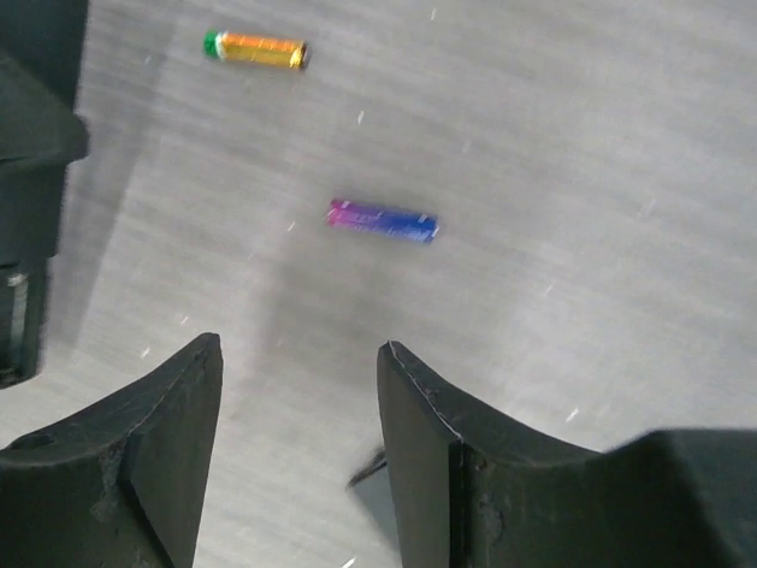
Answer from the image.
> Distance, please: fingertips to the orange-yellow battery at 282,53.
127 mm
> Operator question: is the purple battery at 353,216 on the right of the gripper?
yes
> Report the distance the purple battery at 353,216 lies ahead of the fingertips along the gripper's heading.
79 mm
